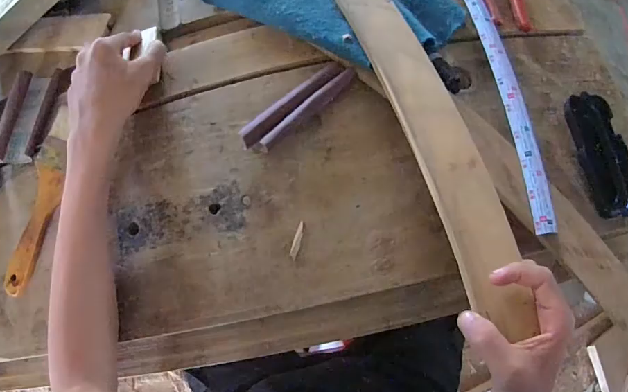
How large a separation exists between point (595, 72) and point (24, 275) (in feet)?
1.948

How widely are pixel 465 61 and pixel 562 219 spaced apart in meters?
0.166

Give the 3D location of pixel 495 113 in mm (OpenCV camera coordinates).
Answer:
(162, -77, 354)

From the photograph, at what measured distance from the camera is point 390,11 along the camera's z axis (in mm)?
345

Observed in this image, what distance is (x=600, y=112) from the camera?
0.329 meters

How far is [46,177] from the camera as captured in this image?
1.121 feet

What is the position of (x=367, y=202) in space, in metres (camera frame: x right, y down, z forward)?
(0.042, 0.005, 0.335)

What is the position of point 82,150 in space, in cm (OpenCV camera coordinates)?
(-17.5, -4.0, 29.4)

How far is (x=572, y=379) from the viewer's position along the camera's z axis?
1.028 meters

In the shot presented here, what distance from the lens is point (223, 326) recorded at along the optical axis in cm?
32.4

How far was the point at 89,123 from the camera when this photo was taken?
29.8 cm

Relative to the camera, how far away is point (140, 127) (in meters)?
0.363

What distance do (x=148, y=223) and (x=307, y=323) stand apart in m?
0.156

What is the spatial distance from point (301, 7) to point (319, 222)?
0.633 feet

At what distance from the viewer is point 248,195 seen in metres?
0.341

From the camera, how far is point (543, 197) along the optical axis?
30.2 cm
